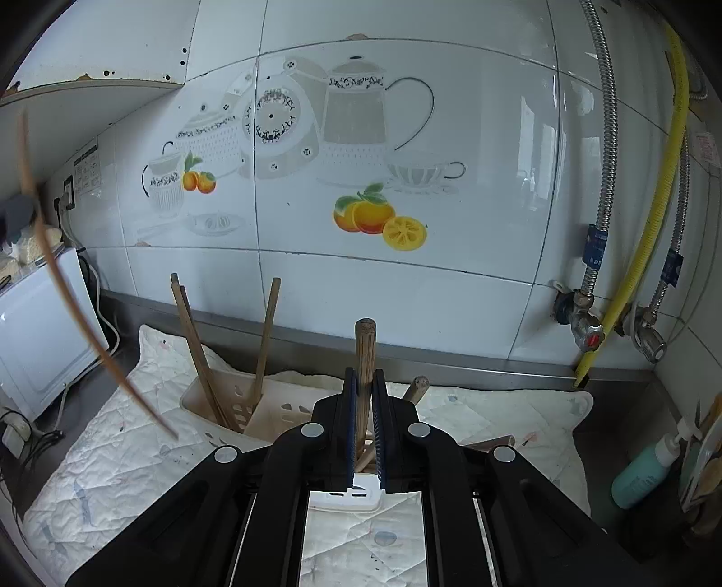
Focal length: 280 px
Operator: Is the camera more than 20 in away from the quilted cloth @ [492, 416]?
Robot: No
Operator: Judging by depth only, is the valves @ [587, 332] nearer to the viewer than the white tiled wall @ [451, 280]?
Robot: Yes
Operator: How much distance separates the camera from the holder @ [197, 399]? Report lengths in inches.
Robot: 8.8 in
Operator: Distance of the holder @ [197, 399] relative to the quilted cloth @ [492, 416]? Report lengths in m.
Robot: 0.353 m
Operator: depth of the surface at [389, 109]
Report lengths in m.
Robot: 0.221 m
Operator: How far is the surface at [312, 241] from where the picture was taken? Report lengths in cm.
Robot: 30.7 cm
